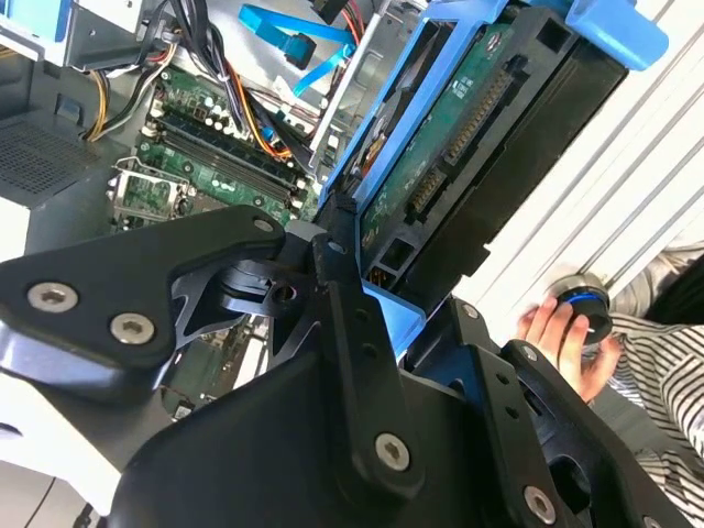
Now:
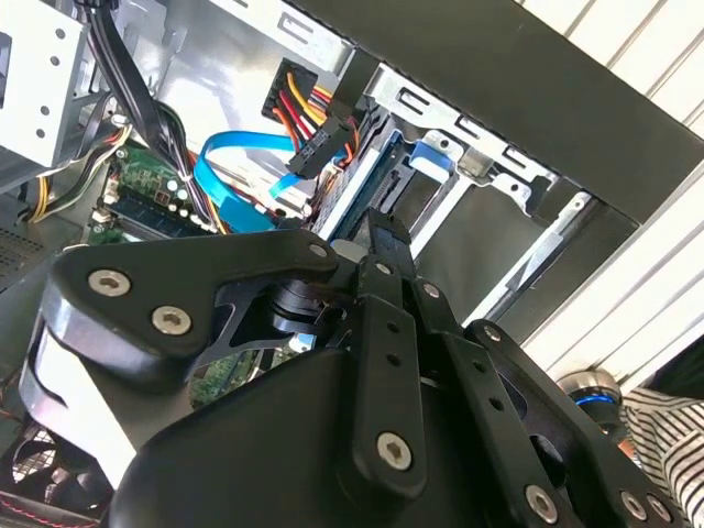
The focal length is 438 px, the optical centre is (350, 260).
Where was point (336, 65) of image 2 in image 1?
out of view
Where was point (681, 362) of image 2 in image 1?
[673, 293]
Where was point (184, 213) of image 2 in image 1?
[218, 127]
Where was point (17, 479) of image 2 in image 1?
hidden
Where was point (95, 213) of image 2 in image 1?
[144, 129]
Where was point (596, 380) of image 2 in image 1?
[585, 282]
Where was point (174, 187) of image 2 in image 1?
[210, 103]
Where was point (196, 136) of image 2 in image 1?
hidden
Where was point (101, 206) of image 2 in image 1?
[149, 120]
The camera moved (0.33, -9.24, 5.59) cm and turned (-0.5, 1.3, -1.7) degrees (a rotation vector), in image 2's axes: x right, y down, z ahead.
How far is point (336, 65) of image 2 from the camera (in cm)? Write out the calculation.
In image 1: out of view, so can't triangulate
Estimated depth ≈ 15.2 cm
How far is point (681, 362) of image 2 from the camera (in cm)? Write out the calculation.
In image 1: (673, 293)
Lens distortion: small
With the camera's turn undone = (673, 293) rotated by (0.5, -1.3, 1.7) degrees = (657, 298)
Parallax in y = 298 − 362 = -64 px
Pixels from centre = 298 − 260 = 38 px
Depth = (focal length × move down − pixels from centre × move ahead) ÷ parallax = (438 × (-9.24) − 38 × 5.59) ÷ (-64) = (-4047.12 − 212.42) ÷ (-64) = -4259.54 ÷ (-64) = 66.6 cm
